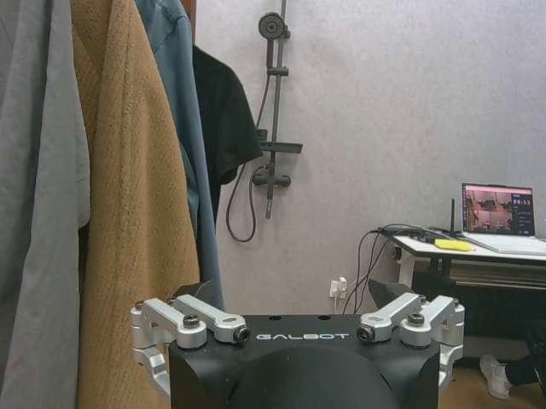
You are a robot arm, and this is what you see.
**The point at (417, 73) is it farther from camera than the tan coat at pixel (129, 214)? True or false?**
true

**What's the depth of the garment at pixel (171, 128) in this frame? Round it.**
38 centimeters

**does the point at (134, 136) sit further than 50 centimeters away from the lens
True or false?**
false

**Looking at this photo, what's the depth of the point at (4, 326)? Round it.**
26 centimeters

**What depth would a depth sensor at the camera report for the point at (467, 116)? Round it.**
168 centimeters

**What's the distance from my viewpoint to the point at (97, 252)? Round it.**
32 centimeters

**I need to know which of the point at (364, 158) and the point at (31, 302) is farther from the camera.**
the point at (364, 158)

